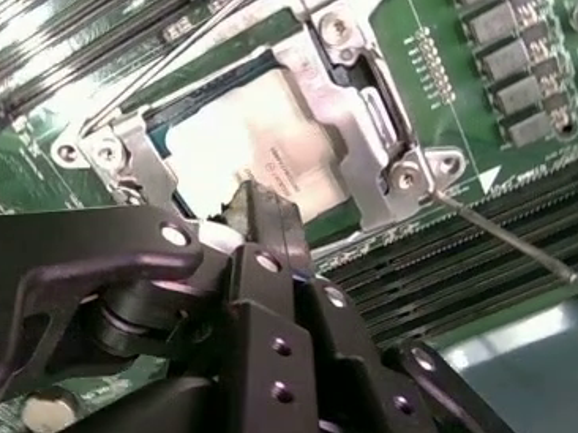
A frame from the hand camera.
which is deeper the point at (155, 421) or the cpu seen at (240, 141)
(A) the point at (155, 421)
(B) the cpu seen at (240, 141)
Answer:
(B)
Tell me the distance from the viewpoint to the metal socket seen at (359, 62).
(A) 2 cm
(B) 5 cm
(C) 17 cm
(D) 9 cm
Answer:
(C)
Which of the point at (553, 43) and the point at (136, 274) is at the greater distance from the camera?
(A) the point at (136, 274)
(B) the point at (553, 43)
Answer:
(B)
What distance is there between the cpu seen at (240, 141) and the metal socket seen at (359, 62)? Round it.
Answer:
4 cm
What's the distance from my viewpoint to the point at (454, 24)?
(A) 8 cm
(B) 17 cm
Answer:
(B)
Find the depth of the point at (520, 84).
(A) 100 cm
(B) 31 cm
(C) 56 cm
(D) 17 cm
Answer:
(D)
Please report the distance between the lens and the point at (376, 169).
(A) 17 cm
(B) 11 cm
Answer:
(A)
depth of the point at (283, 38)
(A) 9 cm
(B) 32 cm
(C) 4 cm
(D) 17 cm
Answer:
(D)
